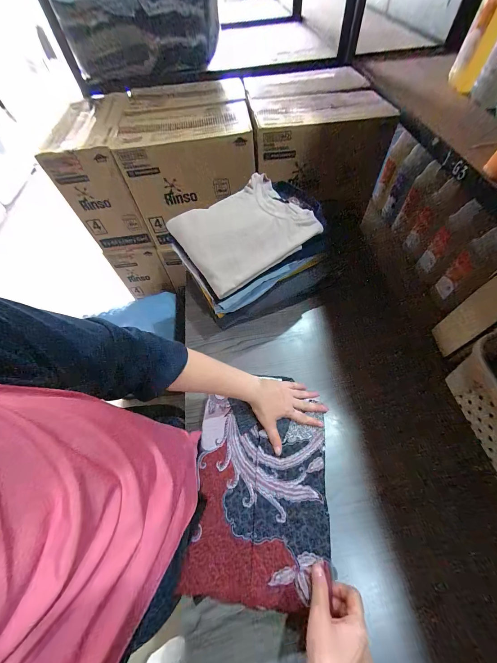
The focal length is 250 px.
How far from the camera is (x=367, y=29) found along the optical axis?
3.900 feet

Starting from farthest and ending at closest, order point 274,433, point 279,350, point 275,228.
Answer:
point 279,350, point 275,228, point 274,433

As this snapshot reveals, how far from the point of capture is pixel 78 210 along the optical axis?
0.840m

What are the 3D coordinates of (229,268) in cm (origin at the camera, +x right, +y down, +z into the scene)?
(-4.1, -13.8, 54.8)

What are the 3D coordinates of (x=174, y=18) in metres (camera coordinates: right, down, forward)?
(-0.247, -1.043, 0.831)

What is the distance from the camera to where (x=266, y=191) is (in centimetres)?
63.8

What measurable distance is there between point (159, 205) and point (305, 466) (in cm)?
85.6

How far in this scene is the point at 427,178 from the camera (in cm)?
90.0

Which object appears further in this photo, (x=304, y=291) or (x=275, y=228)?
(x=304, y=291)

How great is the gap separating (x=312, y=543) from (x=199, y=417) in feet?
1.019

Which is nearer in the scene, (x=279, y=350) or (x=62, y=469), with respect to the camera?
(x=62, y=469)

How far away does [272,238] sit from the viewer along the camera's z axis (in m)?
0.556

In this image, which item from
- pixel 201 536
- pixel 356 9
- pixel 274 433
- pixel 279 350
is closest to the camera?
pixel 201 536

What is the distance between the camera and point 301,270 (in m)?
0.658

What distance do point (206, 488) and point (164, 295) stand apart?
841 mm

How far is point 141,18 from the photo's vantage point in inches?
33.28

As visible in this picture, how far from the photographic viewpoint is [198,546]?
41.4cm

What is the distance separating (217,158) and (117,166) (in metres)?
0.291

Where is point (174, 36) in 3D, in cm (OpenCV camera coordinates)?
(-26.5, -106.3, 89.8)

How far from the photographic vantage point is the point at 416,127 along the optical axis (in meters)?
0.920

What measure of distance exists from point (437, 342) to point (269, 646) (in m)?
0.846

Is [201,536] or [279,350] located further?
[279,350]

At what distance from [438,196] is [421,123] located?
28.5 cm
